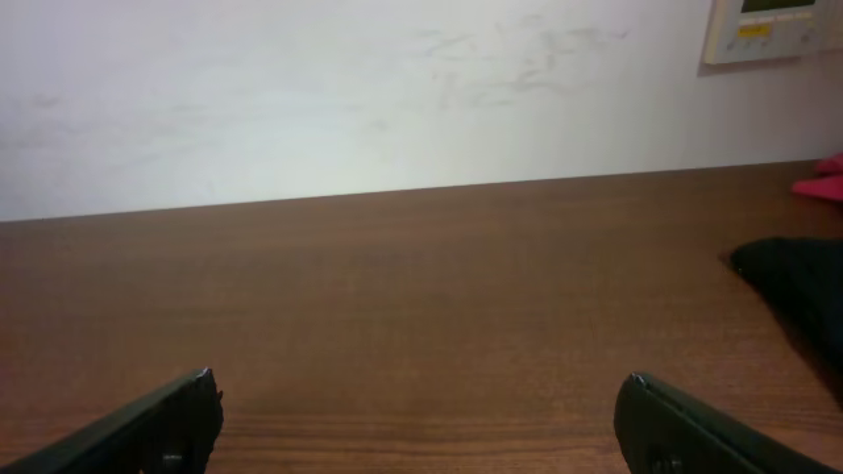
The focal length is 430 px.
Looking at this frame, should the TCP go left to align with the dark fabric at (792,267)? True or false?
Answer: False.
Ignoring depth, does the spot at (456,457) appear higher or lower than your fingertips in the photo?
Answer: Lower.
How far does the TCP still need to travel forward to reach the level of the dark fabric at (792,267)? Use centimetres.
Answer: Approximately 24.1 centimetres.
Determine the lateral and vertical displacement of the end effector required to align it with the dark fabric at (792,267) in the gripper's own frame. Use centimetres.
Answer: Right by 31.2 centimetres; down by 10.0 centimetres.
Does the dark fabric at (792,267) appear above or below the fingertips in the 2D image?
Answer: Above.
